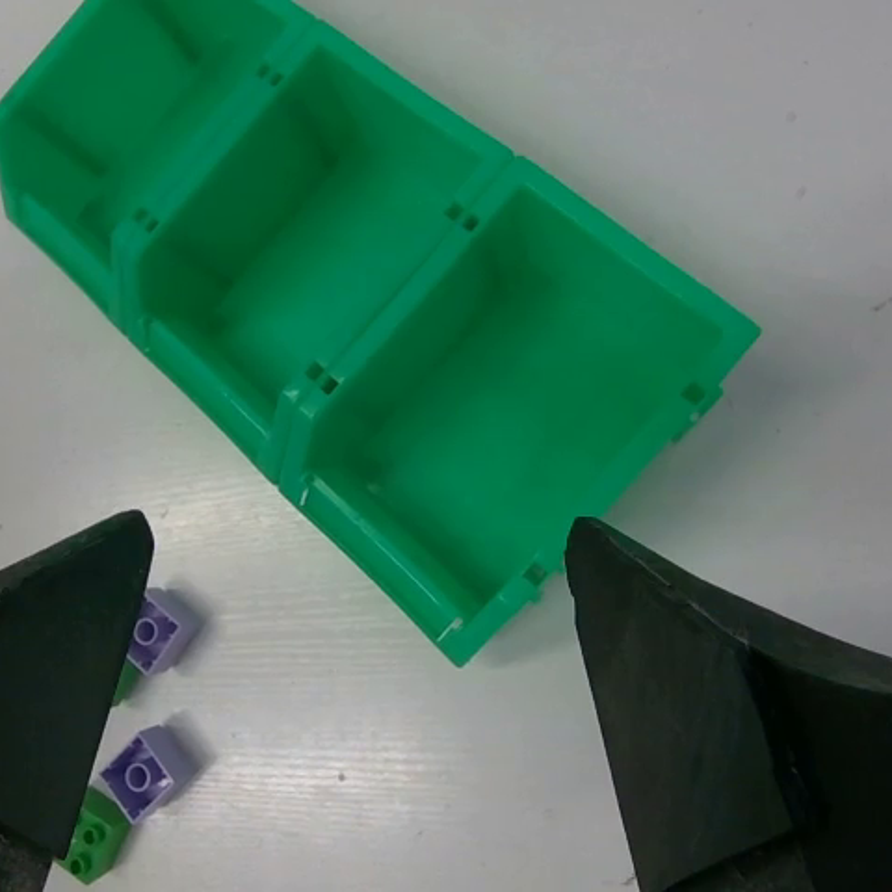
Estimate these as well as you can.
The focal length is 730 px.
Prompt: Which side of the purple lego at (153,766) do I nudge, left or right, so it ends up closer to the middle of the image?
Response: Left

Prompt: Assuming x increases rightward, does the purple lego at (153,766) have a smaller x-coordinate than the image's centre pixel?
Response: Yes

